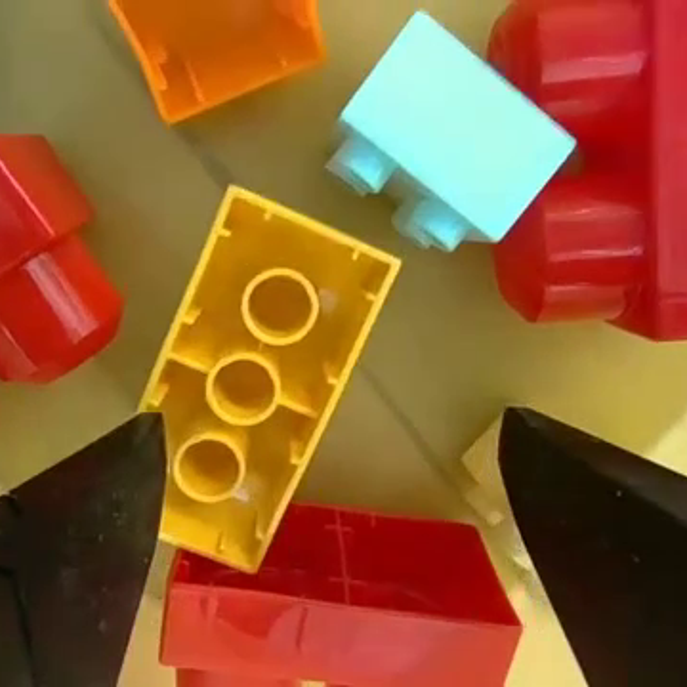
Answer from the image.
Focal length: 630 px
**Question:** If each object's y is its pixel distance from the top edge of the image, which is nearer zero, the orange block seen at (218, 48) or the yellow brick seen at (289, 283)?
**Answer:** the orange block

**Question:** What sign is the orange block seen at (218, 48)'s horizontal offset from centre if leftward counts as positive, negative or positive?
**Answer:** positive

